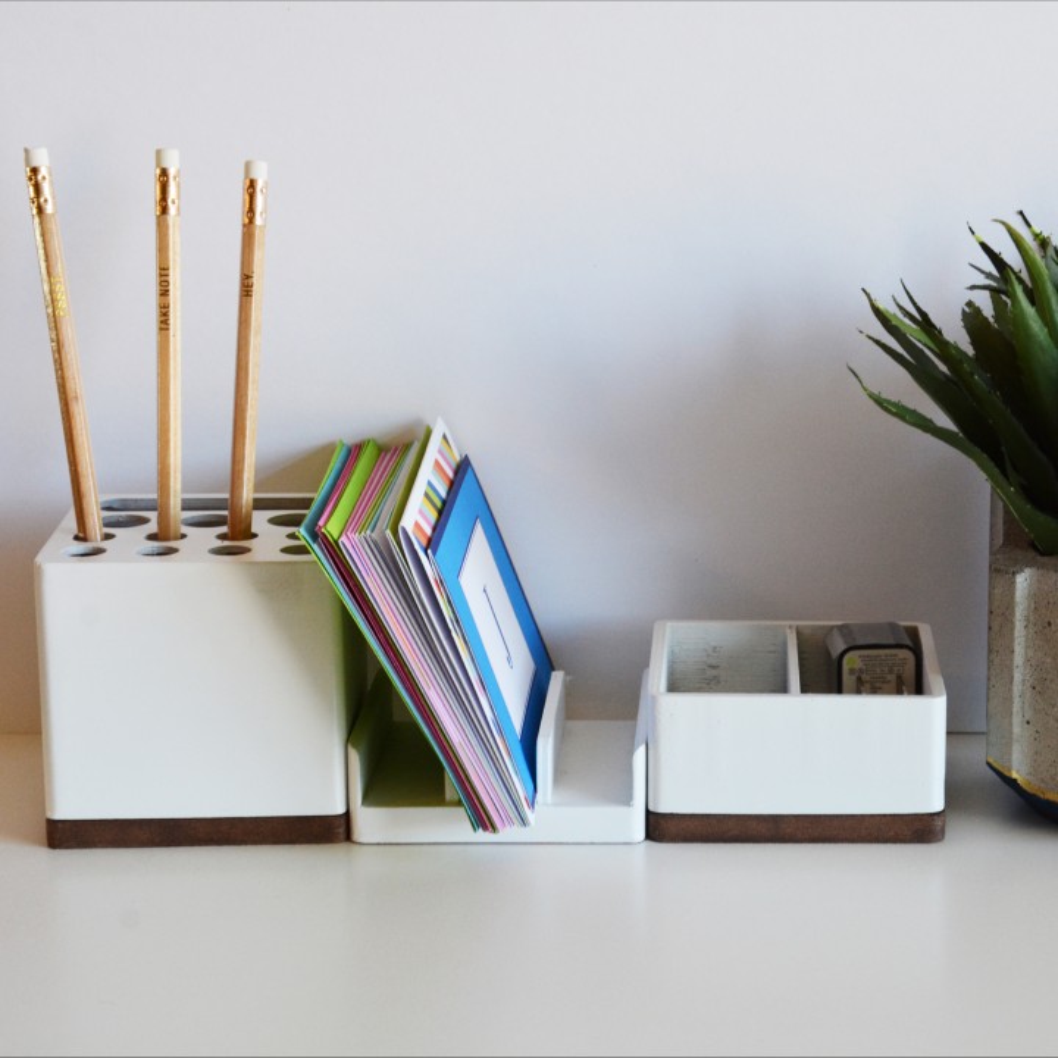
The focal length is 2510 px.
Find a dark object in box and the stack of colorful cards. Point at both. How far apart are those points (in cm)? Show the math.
Dark object in box: pixel (873, 659), depth: about 76.3 cm
Stack of colorful cards: pixel (438, 612), depth: about 70.5 cm
Offset in the image plane: about 13.1 cm
Depth offset = 76.3 - 70.5 = 5.8 cm
Total distance = sqrt(offset in the image plane^2 + depth offset^2) = sqrt(13.1^2 + 5.8^2) = 14.3 cm
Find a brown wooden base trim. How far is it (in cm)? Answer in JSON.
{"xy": [200, 830], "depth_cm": 73.8}
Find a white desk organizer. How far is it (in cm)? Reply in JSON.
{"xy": [191, 682], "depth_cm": 72.6}
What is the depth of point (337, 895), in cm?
71.1
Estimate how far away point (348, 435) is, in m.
0.808
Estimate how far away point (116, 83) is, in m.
0.782
